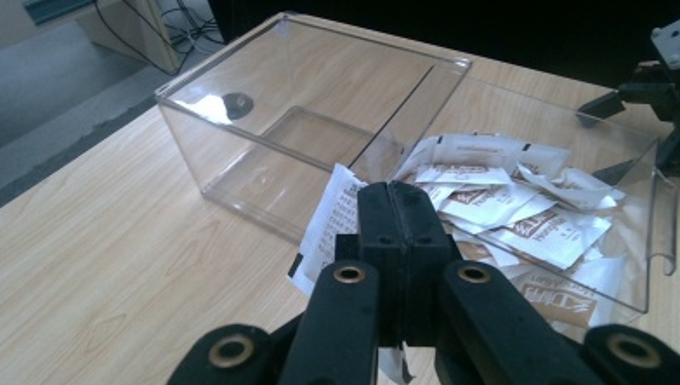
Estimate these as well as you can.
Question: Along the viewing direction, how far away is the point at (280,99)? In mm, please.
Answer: 402

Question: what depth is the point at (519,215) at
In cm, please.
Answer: 25.2

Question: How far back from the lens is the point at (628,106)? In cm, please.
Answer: 41.8

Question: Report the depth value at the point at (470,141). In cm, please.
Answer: 28.7

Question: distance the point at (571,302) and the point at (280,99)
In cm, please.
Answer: 31.8

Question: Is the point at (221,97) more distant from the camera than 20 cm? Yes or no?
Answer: Yes

